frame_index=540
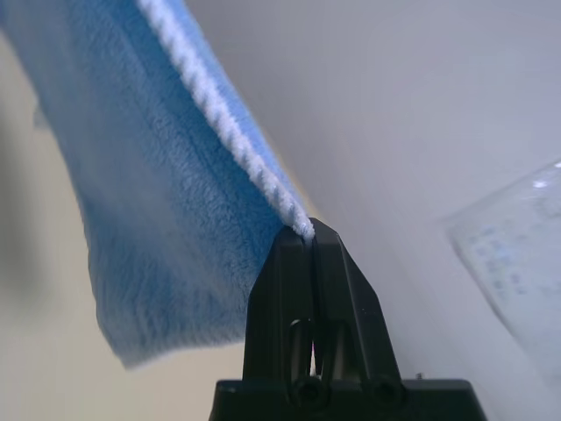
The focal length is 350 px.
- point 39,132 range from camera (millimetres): 366
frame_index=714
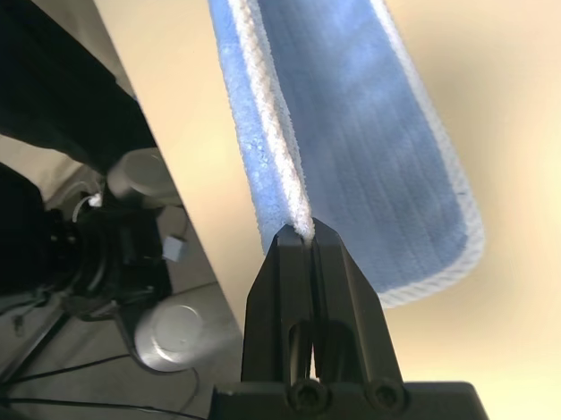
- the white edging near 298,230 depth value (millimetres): 116
